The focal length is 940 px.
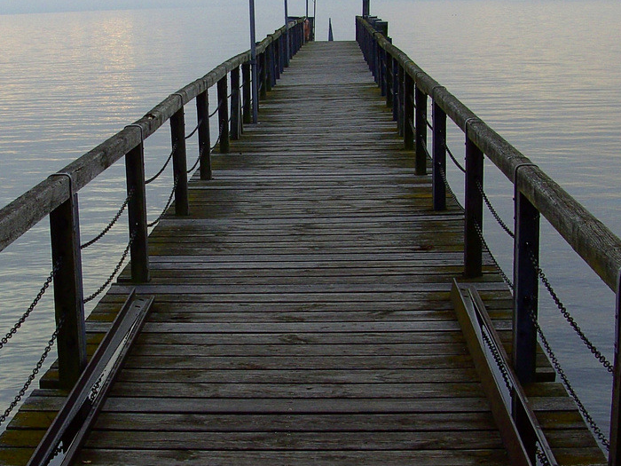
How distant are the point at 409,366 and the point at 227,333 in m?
0.95

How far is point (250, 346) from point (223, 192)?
372 cm

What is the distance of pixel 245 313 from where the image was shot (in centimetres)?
496

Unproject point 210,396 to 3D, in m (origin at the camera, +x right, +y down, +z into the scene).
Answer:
(-0.42, 0.68, 3.93)

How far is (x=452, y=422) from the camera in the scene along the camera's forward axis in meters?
3.71

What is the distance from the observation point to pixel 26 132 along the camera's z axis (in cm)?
2963

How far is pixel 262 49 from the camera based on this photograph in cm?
1583

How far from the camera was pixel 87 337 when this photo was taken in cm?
438

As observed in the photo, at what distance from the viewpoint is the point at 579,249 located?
2.85 m

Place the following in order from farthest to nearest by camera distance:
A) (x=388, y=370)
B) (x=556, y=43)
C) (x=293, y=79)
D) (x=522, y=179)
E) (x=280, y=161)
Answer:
(x=556, y=43) → (x=293, y=79) → (x=280, y=161) → (x=388, y=370) → (x=522, y=179)

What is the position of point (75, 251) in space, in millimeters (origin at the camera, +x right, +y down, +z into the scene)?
(-926, 74, 3661)

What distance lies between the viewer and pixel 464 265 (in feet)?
18.4

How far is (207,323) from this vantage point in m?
4.80

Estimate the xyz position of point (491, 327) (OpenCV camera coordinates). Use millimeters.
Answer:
(807, 419, 4354)

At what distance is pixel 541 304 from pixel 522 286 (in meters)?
8.81

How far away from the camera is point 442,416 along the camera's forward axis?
12.3ft

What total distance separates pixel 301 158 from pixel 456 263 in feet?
13.8

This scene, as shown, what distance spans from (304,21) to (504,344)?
3105cm

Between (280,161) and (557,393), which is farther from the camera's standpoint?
(280,161)

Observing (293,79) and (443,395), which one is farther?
(293,79)

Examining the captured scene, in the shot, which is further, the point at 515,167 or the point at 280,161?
the point at 280,161

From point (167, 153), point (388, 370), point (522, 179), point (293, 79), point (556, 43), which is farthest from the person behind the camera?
point (556, 43)

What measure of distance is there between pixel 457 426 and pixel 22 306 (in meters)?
9.26
